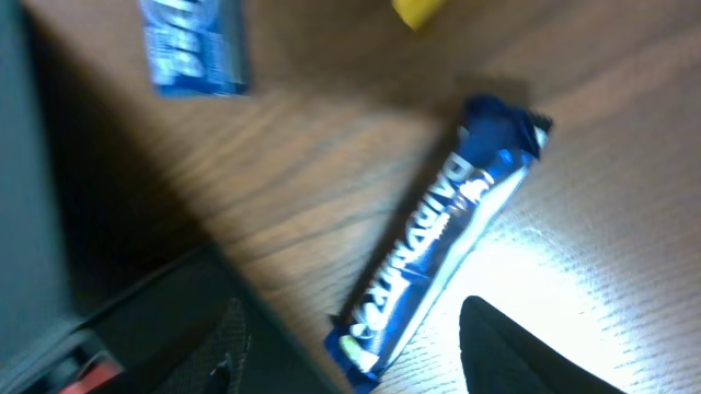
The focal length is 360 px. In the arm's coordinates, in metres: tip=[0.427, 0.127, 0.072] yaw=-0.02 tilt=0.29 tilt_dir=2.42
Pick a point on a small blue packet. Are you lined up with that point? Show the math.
Small blue packet: pixel (193, 27)
Spot straight below the gripper: (386, 226)
Error right in the image ≈ -0.081 m
Error up in the image ≈ 0.088 m
Image right, in the arm's axes = (cos(yaw), sin(yaw)) = (cos(-0.02), sin(-0.02)) = (1.000, -0.020)
Image up, in the arm's axes = (-sin(yaw), cos(yaw)) = (0.020, 1.000)
Move = error right × image right + error up × image up = -0.081 × (1.000, -0.020) + 0.088 × (0.020, 1.000) = (-0.079, 0.090) m
Goal = tip + move = (0.427, 0.127) + (-0.079, 0.090) = (0.348, 0.217) m
Distance to move = √((-0.079)² + 0.090²) = 0.120 m
Lined up (within 0.02 m)? 0.120 ≥ 0.02, so no
